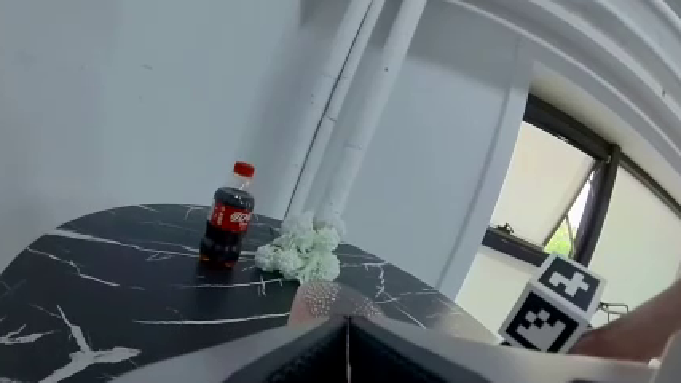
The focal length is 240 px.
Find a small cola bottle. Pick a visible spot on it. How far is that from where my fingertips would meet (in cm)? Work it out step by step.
Where the fingertips would meet: at (354, 312), depth: about 11.0 cm
Small cola bottle: at (227, 219), depth: about 31.8 cm
Ahead = object depth - fingertip depth = 31.8 - 11.0 = 20.8 cm
Right of the fingertips: about -16.3 cm
Down from the fingertips: about -2.8 cm
Straight-line distance = sqrt(ahead^2 + right^2 + down^2) = sqrt(20.8^2 + (-16.3)^2 + (-2.8)^2) = 26.6 cm
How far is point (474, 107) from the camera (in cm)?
94.5
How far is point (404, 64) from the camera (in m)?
0.958
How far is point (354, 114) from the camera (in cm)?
82.6
